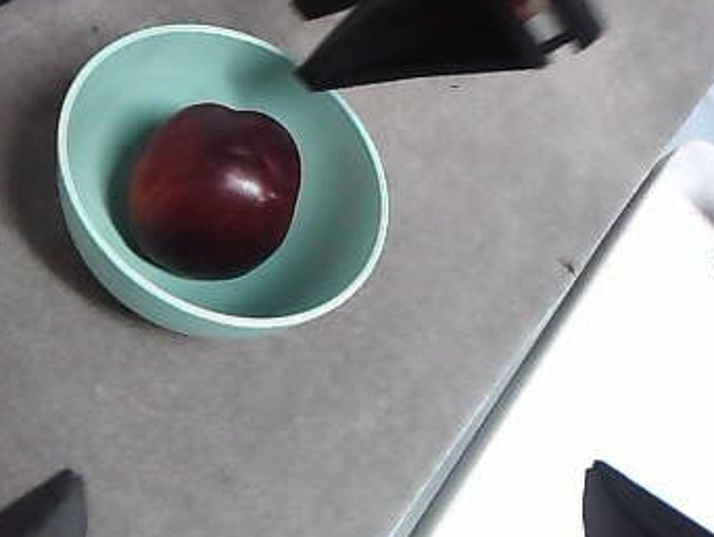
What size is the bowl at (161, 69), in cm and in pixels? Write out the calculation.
Actual size: about 12.2 cm
Edge pixels: (59, 181), (385, 181)
Size in the image = 385 - 59 = 326 px
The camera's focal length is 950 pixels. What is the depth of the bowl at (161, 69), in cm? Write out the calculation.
Distance = focal length * actual size / size in the image = 950 * 12.2 / 326 = 35.6 cm
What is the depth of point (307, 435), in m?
0.361
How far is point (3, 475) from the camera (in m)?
0.307
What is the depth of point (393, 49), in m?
0.336
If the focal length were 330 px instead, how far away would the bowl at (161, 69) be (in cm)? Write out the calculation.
Distance = focal length * actual size / size in the image = 330 * 12.2 / 326 = 12.3 cm
